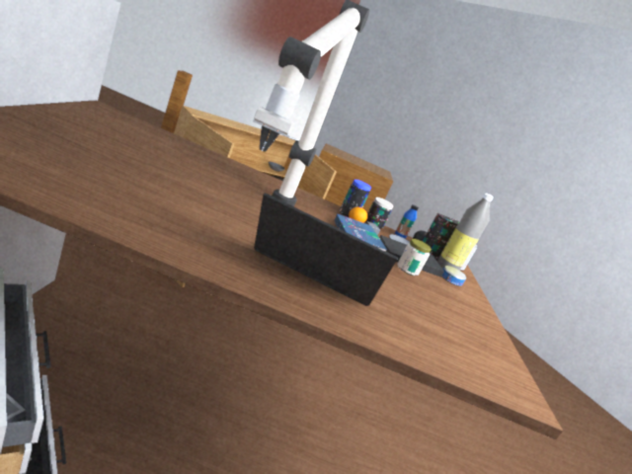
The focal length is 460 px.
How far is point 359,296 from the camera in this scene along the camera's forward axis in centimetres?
114.3

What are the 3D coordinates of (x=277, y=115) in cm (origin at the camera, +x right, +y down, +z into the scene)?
(-8.4, -27.1, 102.1)

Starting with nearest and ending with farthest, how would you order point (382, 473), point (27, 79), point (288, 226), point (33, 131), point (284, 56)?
1. point (284, 56)
2. point (288, 226)
3. point (33, 131)
4. point (27, 79)
5. point (382, 473)

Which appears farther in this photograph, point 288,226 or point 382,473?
point 382,473

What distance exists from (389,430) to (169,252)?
1.620 m

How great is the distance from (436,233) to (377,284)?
0.735m

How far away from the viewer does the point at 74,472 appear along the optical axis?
141.3cm

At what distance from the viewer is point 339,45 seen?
1381 millimetres

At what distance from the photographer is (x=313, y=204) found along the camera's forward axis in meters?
1.781

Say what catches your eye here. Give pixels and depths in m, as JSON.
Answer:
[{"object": "can", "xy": [453, 276], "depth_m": 1.578}, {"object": "jar", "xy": [355, 197], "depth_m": 1.780}]

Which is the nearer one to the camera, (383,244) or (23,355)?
(23,355)

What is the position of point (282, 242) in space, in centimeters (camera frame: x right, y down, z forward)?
(-8.1, 1.3, 112.1)

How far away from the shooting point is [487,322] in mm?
1397

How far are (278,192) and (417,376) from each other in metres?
0.857

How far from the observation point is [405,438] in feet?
7.129

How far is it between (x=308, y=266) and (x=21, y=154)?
2.518 ft

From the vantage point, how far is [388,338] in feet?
3.457

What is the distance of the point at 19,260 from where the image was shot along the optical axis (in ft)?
5.992
